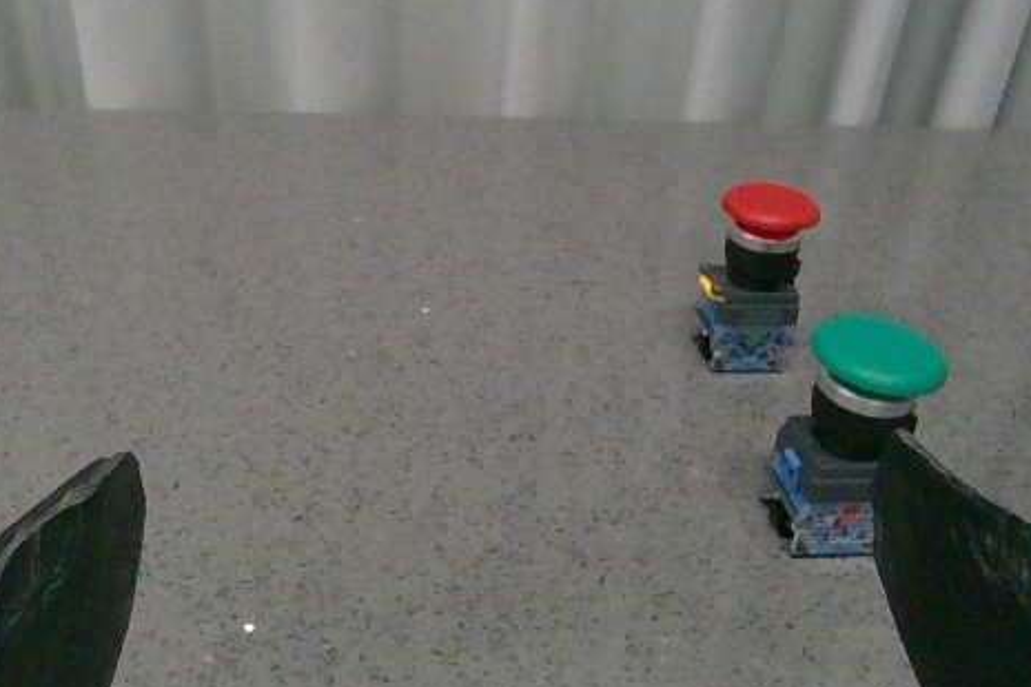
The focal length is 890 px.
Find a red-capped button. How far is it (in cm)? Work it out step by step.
Location: (770, 209)
Edge pixels: (723, 210), (819, 210)
Apparent size = 819 − 723 = 96 px
True size ≈ 3.7 cm
Distance from the camera = focal length × true size ÷ apparent size = 890 × 3.7 ÷ 96 = 34.3 cm
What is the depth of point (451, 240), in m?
0.497
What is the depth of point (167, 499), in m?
0.315
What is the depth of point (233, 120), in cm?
68.1
